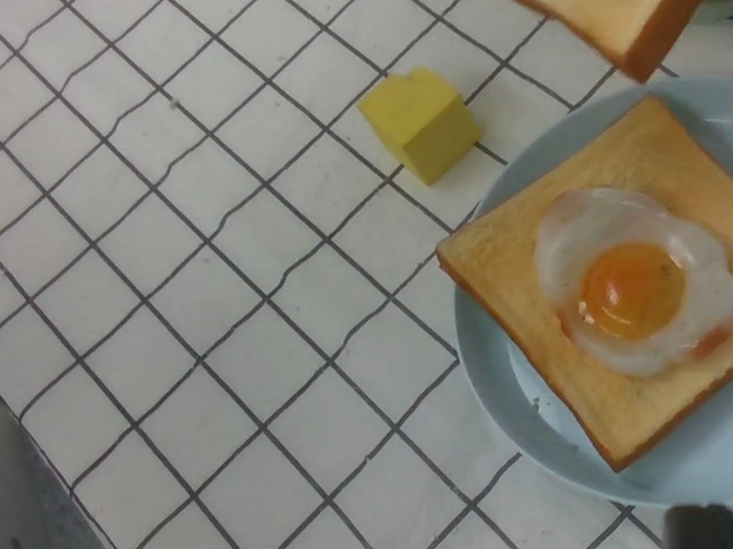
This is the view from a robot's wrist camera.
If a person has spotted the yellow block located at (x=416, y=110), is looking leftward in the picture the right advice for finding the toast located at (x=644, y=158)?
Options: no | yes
no
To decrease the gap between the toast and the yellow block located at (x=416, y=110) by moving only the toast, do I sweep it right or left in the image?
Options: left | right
left
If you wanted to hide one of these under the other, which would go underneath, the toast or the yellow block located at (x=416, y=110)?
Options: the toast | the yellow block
the yellow block
